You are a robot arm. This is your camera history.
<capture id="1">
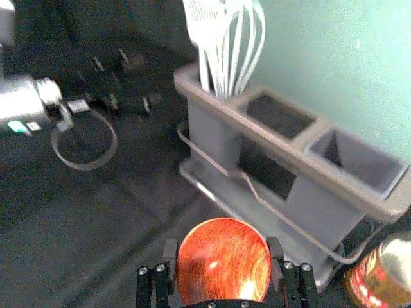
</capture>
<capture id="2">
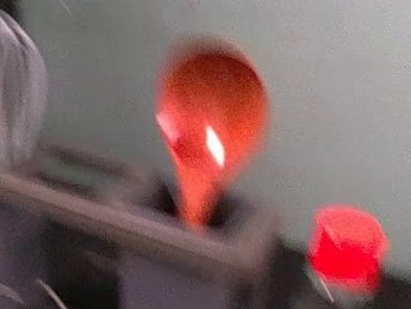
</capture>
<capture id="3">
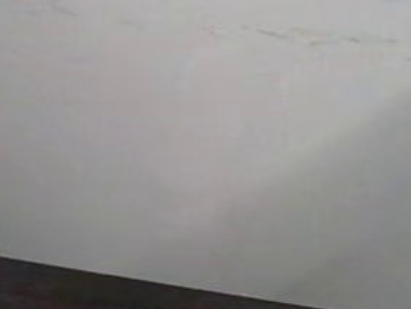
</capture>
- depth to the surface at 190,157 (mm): 675
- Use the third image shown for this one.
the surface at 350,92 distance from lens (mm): 655
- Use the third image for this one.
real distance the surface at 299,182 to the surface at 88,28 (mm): 298
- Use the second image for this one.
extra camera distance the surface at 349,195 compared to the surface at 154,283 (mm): 546
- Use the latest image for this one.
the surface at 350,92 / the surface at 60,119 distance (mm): 320
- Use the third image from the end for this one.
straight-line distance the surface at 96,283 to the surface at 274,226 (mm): 221
